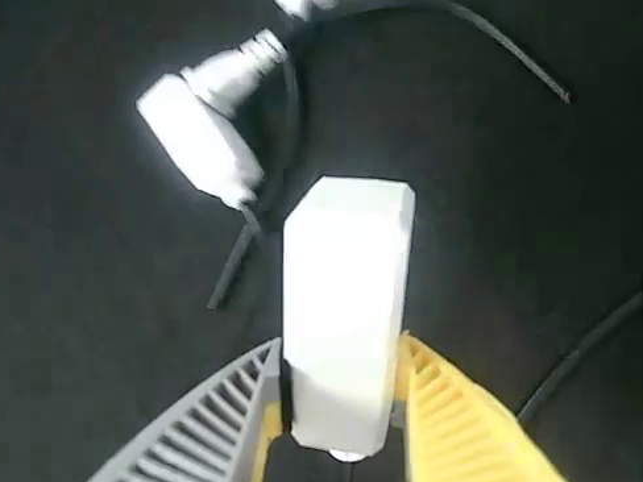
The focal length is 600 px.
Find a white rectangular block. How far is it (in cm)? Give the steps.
Pixel: (348, 231)
Endpoints: (284, 307), (401, 321)
Size in pixels = sqrt((401 - 284)^2 + (321 - 307)^2) = 118 px
Actual size ≈ 2.3 cm
Distance = focal length * actual size / size in pixels = 600 * 2.3 / 118 = 11.7 cm
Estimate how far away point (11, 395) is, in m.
0.286
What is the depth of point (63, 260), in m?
0.284
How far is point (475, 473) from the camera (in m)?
0.091
